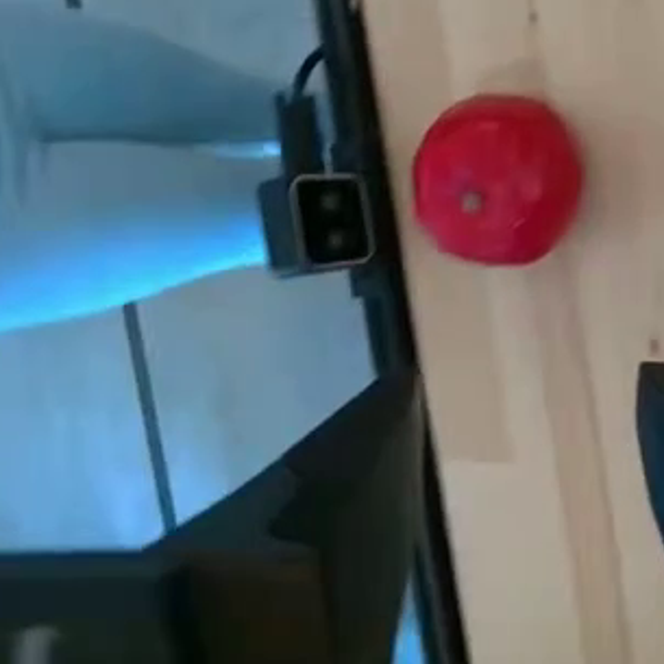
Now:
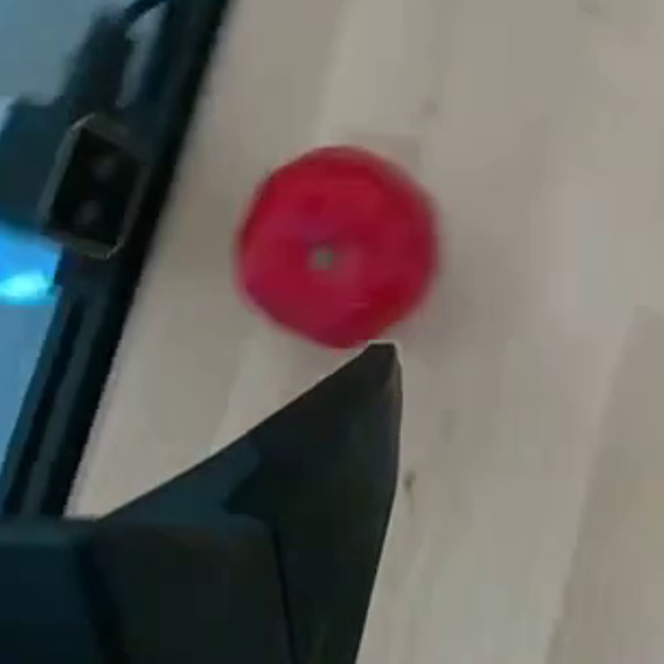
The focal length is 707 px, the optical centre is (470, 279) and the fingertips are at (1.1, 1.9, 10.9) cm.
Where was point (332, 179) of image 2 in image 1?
[458, 135]
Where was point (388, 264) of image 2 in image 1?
[533, 178]
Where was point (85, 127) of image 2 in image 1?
[301, 181]
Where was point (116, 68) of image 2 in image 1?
[310, 126]
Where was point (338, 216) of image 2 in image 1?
[470, 164]
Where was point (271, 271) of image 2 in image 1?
[447, 227]
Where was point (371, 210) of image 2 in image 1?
[496, 145]
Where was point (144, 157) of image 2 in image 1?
[356, 176]
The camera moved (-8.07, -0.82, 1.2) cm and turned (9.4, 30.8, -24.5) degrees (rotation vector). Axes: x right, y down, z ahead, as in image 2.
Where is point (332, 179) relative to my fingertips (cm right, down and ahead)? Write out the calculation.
Same point in image 1: (458, 135)
Lens distortion: small
Without the rotation = (458, 135) rotated by (-9.4, -30.8, 24.5) degrees = (99, 160)
Parallax in x = 99 - 332 = -233 px
Pixels from centre = 99 - 470 = -371 px
Depth = (focal length × move right - pixels from centre × move ahead) / parallax = (707 × (-8.07) - (-371) × 1.2) / (-233) = (-5705.49 - (-445.2)) / (-233) = -5260.29 / (-233) = 22.6 cm
Right of the camera = (x - centre x) × depth / focal length = (332 - 470) × 22.6 / 707 = -4.4 cm
Down from the camera = (y - centre y) × depth / focal length = (179 - 279) × 22.6 / 707 = -3.2 cm
Offset = (right, down, depth) - fingertips = (-4.4, -3.2, 22.6) - (1.1, 1.9, 10.9) = (-5.5, -5.1, 11.7) cm
Would the fingertips close on that exact spot? no
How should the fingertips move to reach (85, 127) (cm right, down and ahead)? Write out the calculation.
Same point in image 1: (301, 181)
Lens distortion: small
Without the rotation = (301, 181) rotated by (-9.4, -30.8, 24.5) degrees = (-136, 107)
Parallax in x = -136 - 85 = -221 px
Pixels from centre = -136 - 470 = -606 px
Depth = (focal length × move right - pixels from centre × move ahead) / parallax = (707 × (-8.07) - (-606) × 1.2) / (-221) = (-5705.49 - (-727.2)) / (-221) = -4978.29 / (-221) = 22.5 cm
Right of the camera ≈ -12.4 cm
Down from the camera ≈ -4.9 cm
Offset = (right, down, depth) - fingertips = (-12.4, -4.9, 22.5) - (1.1, 1.9, 10.9) = (-13.5, -6.8, 11.6) cm
Would the fingertips close on that exact spot? no
